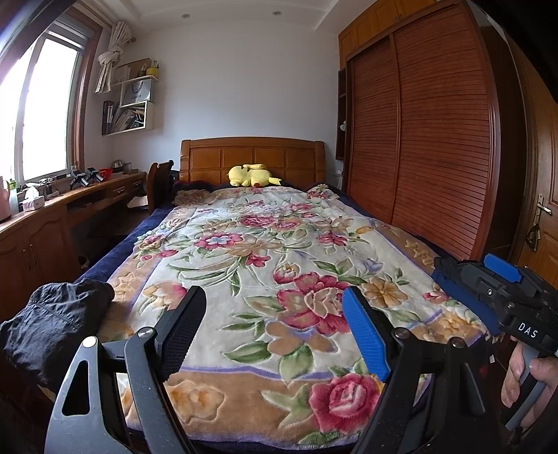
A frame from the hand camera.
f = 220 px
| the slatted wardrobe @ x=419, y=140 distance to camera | 87 cm |
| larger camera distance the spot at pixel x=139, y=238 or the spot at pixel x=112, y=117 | The spot at pixel x=112, y=117 |
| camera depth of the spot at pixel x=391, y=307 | 51 cm |
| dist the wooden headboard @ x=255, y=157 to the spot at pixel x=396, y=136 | 127 cm |
